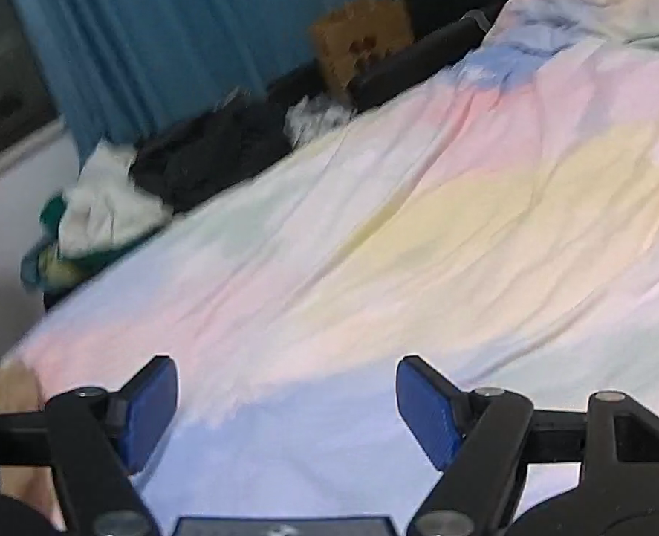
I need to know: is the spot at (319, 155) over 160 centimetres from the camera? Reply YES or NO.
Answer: NO.
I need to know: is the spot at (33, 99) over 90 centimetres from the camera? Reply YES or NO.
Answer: YES.
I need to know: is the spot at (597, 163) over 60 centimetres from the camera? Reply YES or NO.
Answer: NO.
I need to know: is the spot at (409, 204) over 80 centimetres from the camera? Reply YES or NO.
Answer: NO.
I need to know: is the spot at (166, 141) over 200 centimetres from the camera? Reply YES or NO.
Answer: NO.
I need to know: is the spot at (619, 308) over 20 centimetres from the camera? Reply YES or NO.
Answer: YES.
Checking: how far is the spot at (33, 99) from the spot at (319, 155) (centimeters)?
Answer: 136.8 centimetres.
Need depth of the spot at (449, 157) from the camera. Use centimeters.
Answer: 54.5 centimetres.
